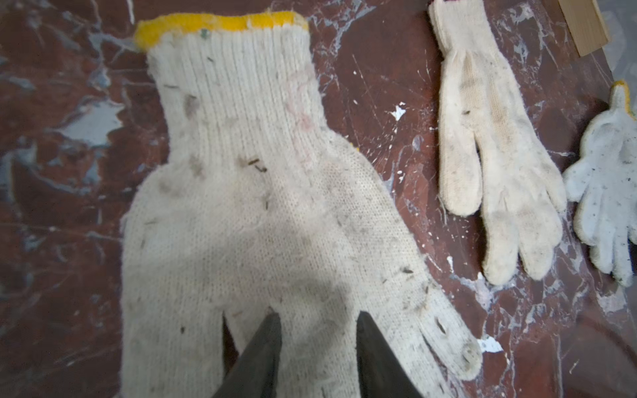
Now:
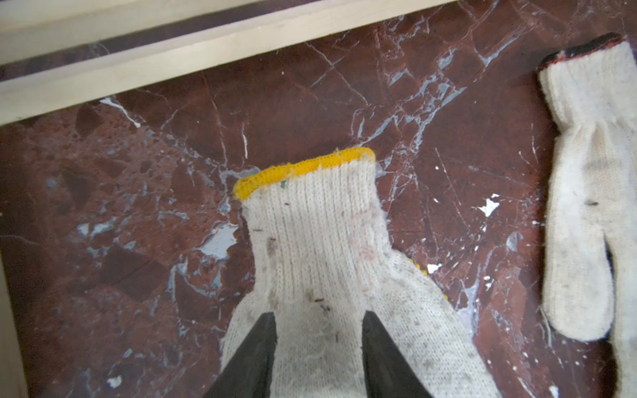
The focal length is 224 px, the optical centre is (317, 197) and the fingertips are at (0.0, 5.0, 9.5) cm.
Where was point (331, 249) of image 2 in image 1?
[265, 116]
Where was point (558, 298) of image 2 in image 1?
[449, 183]
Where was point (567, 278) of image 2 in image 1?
[454, 166]
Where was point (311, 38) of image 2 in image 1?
out of view
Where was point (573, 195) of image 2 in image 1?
[454, 106]
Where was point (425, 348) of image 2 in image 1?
[360, 219]
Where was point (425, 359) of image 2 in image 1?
[361, 228]
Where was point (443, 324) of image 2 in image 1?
[374, 196]
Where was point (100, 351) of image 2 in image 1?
out of view
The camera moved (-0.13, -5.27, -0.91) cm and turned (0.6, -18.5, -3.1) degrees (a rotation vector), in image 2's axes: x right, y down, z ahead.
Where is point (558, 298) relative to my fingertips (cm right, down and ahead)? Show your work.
Match in image 1: (449, 183)
Lens distortion: small
Without the rotation = (449, 183) rotated by (-0.6, 18.5, 3.1) degrees = (575, 193)
Shift in y = 193 - 298 = -105 px
Pixels from centre = 193 - 197 = -4 px
Depth = (focal length * move down - pixels from centre * move ahead) / shift = (224 * (-5.27) - (-4) * (-0.91)) / (-105) = (-1180.48 - 3.64) / (-105) = -1184.12 / (-105) = 11.3 cm
Right of the camera ≈ 12.3 cm
Down from the camera ≈ 4.8 cm
Offset = (right, down, depth) - fingertips = (12.3, 4.8, 11.3) - (0.0, 5.0, 9.5) = (12.3, -0.2, 1.8) cm
Is that point where the fingertips would close? no
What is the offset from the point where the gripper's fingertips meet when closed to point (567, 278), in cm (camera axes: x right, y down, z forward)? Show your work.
Match in image 1: (454, 166)
Lens distortion: small
Without the rotation = (454, 166) rotated by (-0.6, 18.5, 3.1) degrees = (585, 171)
Shift in y = 171 - 278 = -107 px
Pixels from centre = 171 - 197 = -26 px
Depth = (focal length * move down - pixels from centre * move ahead) / shift = (224 * (-5.27) - (-26) * (-0.91)) / (-107) = (-1180.48 - 23.66) / (-107) = -1204.14 / (-107) = 11.3 cm
Right of the camera ≈ 12.7 cm
Down from the camera ≈ 3.8 cm
Offset = (right, down, depth) - fingertips = (12.7, 3.8, 11.3) - (0.0, 5.0, 9.5) = (12.7, -1.2, 1.8) cm
Is that point where the fingertips would close? no
